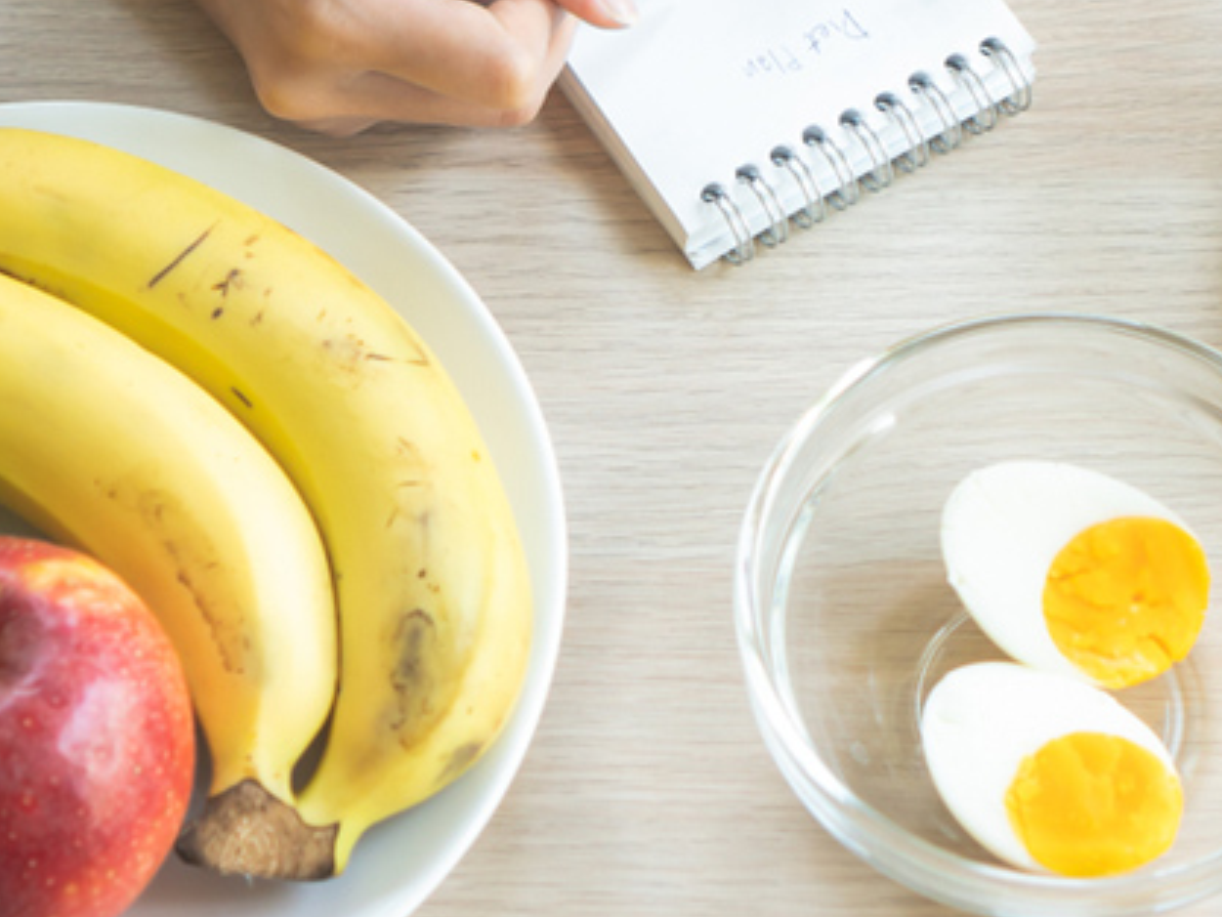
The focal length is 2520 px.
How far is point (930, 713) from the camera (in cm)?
51.8
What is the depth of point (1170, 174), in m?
0.607
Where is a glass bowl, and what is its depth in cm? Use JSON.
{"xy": [906, 619], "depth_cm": 54.0}
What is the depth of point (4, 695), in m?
0.460
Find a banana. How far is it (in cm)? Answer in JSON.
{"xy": [291, 399], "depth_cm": 52.1}
